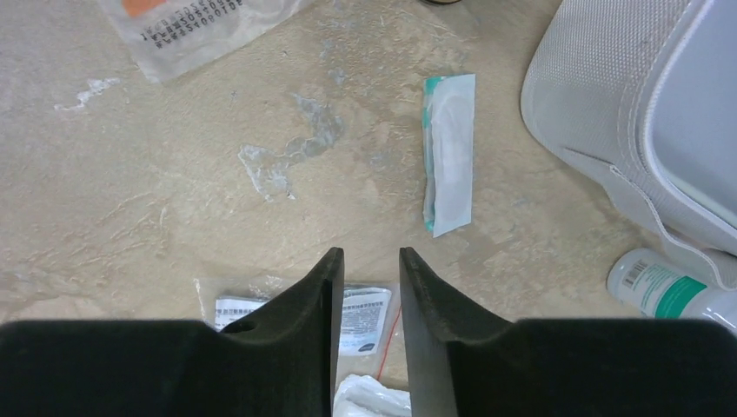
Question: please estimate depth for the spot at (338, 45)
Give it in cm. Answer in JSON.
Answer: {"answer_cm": 18.2}

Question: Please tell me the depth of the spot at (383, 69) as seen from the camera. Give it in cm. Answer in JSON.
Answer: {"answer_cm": 19.1}

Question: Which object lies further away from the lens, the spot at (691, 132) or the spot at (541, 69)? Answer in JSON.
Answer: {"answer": "spot at (691, 132)"}

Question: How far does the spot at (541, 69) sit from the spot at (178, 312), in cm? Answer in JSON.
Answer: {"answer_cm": 23.7}

